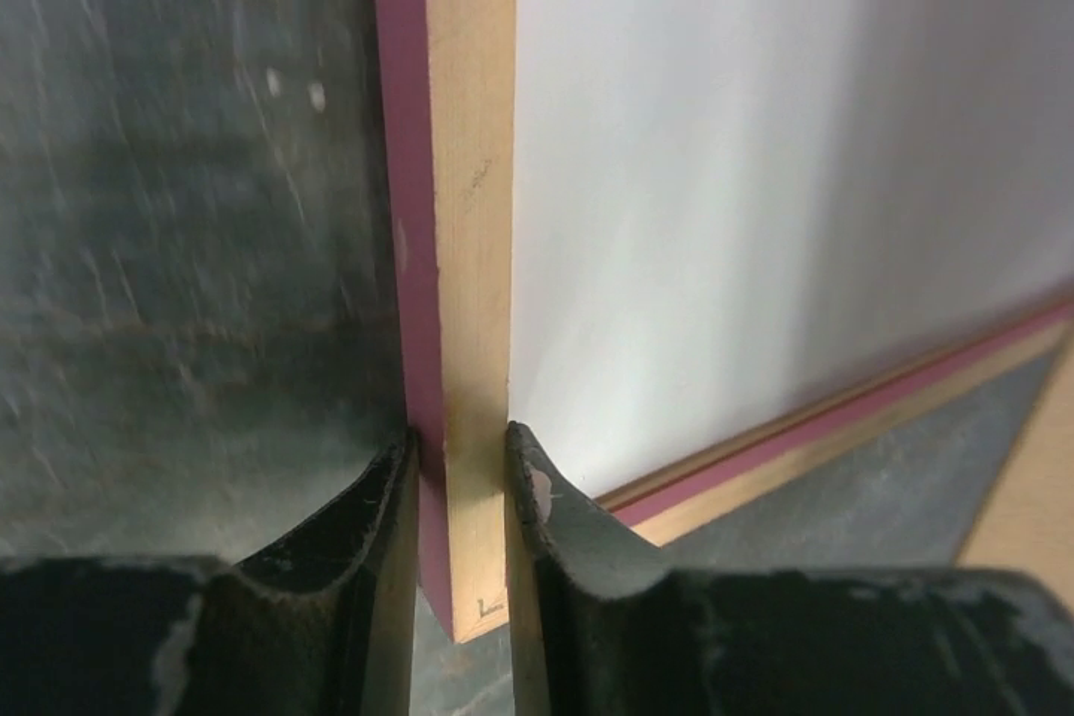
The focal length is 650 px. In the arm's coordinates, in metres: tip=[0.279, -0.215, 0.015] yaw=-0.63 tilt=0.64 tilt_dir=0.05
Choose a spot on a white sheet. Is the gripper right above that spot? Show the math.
White sheet: pixel (751, 209)
Spot straight below the gripper: (461, 440)
Offset right in the picture ≈ 0.096 m
Offset up in the picture ≈ 0.039 m
Picture right, in the arm's axes = (cos(yaw), sin(yaw)) = (cos(-0.63), sin(-0.63)) = (0.808, -0.589)
Picture up, in the arm's axes = (-sin(yaw), cos(yaw)) = (0.589, 0.808)
Move = offset right * picture right + offset up * picture up = 0.096 * (0.808, -0.589) + 0.039 * (0.589, 0.808) = (0.101, -0.025) m
Goal = tip + move = (0.279, -0.215) + (0.101, -0.025) = (0.380, -0.240) m
Distance to move = sqrt(0.101^2 + (-0.025)^2) = 0.104 m
Lined up (within 0.02 m)? 0.104 >= 0.02, so no
